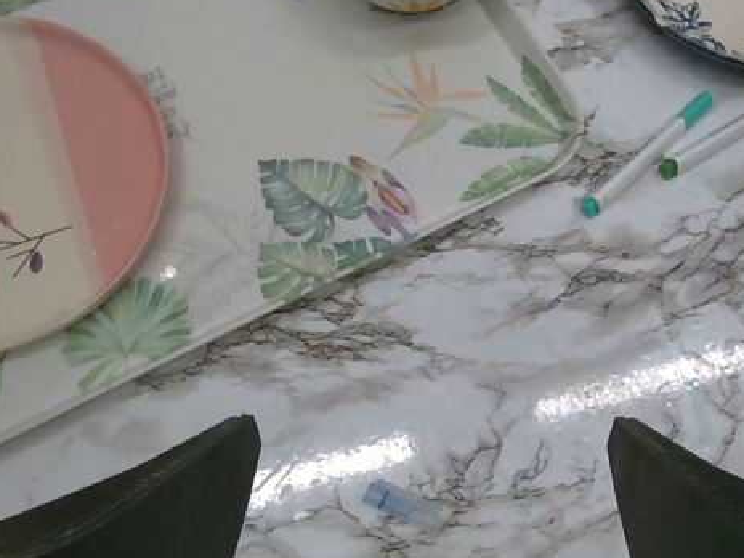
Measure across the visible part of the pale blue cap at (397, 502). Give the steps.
Real size ≈ 4.5 cm
Edge pixels: (367, 487), (441, 525)
Apparent size = √((441 - 367)² + (525 - 487)²) = 83 px
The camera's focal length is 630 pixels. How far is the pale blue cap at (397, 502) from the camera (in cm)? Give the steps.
Depth = focal length × real size / apparent size = 630 × 4.5 / 83 = 34.2 cm
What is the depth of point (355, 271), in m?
0.375
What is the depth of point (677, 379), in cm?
36.9
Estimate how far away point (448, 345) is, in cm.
36.6
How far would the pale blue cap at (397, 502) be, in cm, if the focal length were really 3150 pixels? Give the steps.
Depth = focal length × real size / apparent size = 3150 × 4.5 / 83 = 170.8 cm
